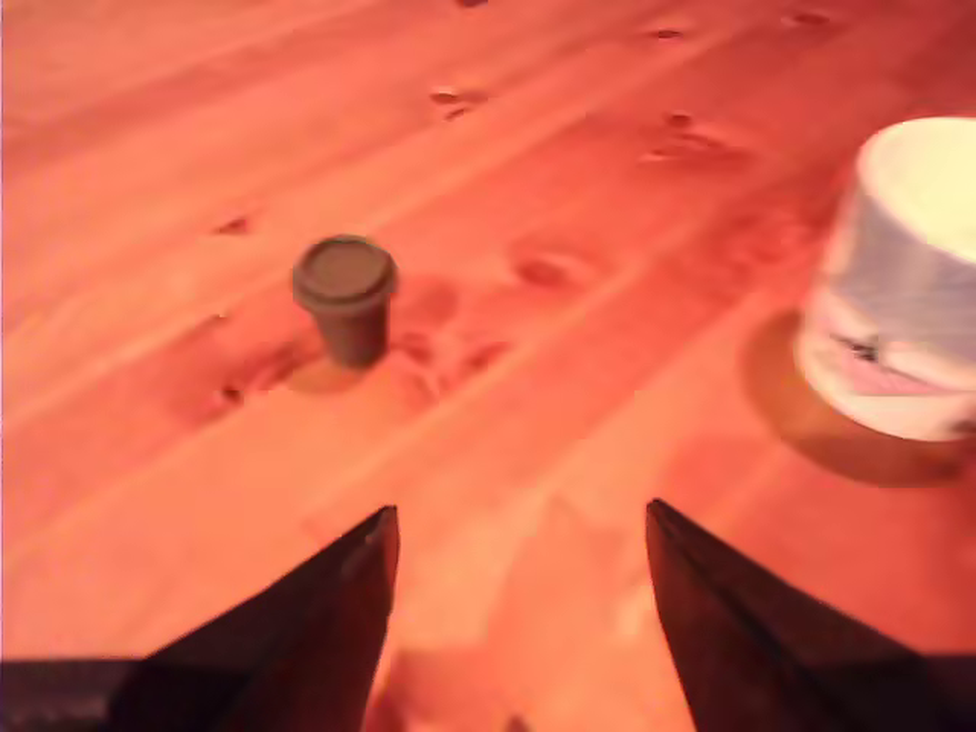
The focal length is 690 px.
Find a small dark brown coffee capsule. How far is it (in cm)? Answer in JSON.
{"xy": [345, 298], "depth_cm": 23.2}
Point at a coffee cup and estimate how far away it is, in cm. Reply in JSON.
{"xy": [908, 279], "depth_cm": 20.1}
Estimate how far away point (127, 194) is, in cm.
31.9
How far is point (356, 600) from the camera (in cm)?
10.2
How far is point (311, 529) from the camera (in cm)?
21.4
